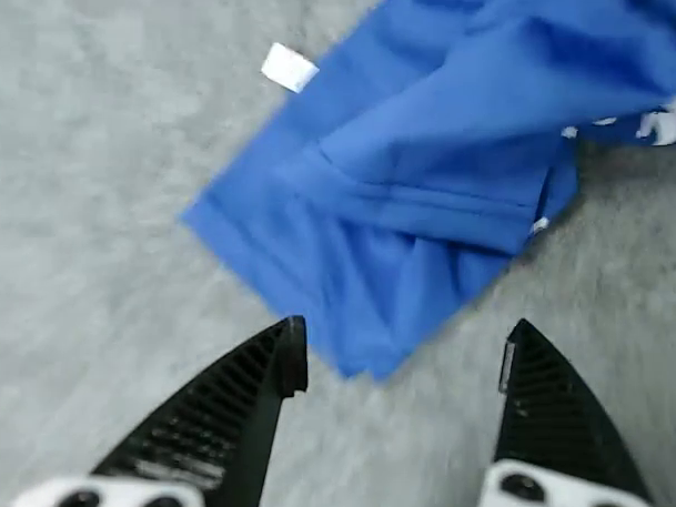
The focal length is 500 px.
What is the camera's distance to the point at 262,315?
0.212 m

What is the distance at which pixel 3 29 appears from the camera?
0.796 feet

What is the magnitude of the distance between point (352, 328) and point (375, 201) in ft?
0.170

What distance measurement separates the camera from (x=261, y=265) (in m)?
0.213

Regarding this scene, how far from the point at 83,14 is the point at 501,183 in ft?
0.676

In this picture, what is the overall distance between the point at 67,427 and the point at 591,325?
223 mm

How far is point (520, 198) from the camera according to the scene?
19.3 centimetres

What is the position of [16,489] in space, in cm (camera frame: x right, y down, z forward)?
(-14.5, 10.7, 22.4)

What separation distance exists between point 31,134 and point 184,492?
0.225 m

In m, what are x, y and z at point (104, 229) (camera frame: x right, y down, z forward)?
(-0.106, -0.011, 0.227)

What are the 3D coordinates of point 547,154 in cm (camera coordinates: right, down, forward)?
(7.8, -3.7, 19.0)

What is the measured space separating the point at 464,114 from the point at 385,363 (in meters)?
0.097

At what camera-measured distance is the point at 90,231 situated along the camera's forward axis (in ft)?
0.749

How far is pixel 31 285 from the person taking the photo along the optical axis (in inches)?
9.09

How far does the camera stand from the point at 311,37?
0.217 meters

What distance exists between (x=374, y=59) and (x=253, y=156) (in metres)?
0.065

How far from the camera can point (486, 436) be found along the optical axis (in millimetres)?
195

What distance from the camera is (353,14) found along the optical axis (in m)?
0.215
